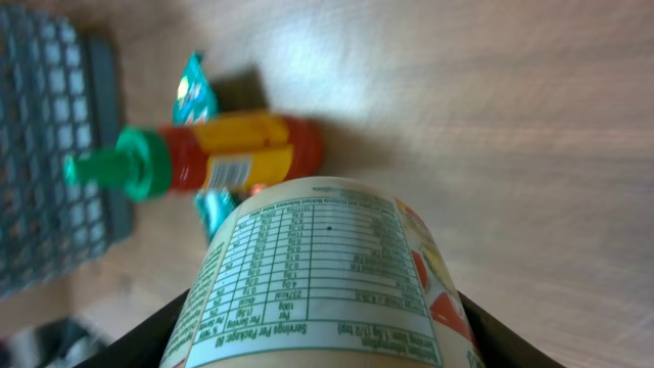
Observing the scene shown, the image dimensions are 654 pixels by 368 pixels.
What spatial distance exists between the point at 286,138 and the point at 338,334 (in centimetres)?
20.8

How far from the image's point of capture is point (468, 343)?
0.063m

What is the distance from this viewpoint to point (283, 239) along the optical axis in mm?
69

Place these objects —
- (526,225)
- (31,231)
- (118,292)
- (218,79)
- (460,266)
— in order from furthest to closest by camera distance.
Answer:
(118,292) → (31,231) → (218,79) → (460,266) → (526,225)

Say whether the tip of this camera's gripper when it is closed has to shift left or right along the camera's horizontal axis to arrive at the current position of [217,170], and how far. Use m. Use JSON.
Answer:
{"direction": "left", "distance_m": 0.068}

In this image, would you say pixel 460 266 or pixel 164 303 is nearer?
pixel 460 266

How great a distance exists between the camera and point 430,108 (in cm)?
23.4

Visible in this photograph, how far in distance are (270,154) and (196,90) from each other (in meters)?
0.126

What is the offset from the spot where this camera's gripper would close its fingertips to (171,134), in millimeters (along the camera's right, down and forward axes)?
(-90, -64, 101)

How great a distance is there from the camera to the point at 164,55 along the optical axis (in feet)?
1.333

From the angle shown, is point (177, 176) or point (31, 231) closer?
point (177, 176)

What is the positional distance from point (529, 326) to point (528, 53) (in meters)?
0.176

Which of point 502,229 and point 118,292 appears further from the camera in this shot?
point 118,292

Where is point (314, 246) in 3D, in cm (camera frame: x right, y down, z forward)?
(-0.2, 1.3, 6.6)

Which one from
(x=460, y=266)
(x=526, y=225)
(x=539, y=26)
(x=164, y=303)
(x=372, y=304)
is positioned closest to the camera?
(x=372, y=304)

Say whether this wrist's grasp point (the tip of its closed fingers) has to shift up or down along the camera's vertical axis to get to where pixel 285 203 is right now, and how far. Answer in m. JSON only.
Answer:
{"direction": "up", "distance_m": 0.030}

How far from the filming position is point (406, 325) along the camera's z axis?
0.055 metres

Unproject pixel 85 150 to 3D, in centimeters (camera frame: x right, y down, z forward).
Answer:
(-33.3, -4.5, 45.9)

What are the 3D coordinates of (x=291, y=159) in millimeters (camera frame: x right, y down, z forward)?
(-24, -17, 253)

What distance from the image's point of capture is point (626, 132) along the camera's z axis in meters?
0.177

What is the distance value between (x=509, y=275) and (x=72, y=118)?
53.4 centimetres

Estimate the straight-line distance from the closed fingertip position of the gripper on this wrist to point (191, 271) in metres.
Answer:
0.409

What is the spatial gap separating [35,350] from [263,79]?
6.417 feet

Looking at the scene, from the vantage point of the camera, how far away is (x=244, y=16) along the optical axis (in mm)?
321

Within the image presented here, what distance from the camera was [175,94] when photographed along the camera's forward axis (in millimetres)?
406

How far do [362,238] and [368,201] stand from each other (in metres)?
0.014

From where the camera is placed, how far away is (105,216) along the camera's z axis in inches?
19.46
